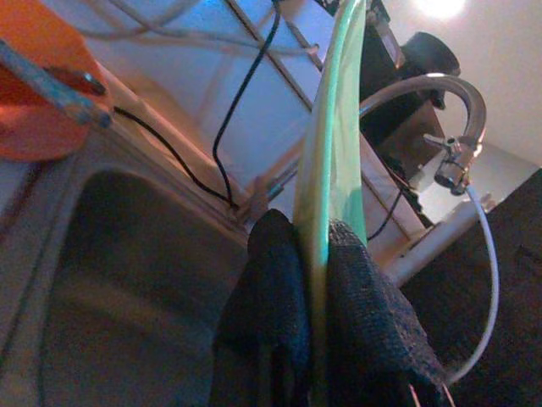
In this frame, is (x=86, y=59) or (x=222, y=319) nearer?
(x=222, y=319)

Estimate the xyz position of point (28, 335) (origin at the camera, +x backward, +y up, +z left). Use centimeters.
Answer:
(-15.5, -5.7, 10.9)

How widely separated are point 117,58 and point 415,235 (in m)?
0.640

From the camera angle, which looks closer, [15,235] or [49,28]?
[15,235]

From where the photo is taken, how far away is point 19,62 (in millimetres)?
165

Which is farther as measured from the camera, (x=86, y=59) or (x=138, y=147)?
(x=138, y=147)

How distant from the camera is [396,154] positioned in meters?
0.662

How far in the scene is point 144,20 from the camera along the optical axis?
408 millimetres

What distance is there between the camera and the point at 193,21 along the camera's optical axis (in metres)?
0.426

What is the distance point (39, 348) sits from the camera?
156 mm

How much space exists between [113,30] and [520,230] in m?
0.661

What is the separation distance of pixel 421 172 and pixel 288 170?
1.104 feet

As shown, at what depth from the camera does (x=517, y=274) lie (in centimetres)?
52.5

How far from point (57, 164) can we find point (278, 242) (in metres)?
0.259

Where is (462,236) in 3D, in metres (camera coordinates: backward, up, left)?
(-0.608, -0.052, -0.343)

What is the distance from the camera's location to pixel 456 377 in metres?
0.471

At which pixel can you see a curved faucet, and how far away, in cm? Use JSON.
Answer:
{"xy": [476, 106], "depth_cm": 38.2}

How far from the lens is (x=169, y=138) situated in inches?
19.31
